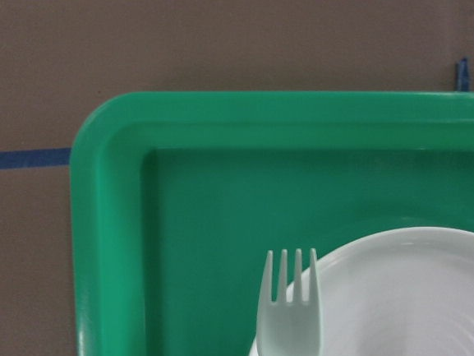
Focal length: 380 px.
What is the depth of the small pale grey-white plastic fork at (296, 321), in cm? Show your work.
Actual span: about 2.4 cm
Edges: (257, 321), (320, 321)
Span in the image = 320 - 257 = 63 px
Distance = focal length * actual span / span in the image = 380 * 2.4 / 63 = 14.5 cm
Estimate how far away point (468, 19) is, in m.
0.20
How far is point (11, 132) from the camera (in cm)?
21.4
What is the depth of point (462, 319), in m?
0.20
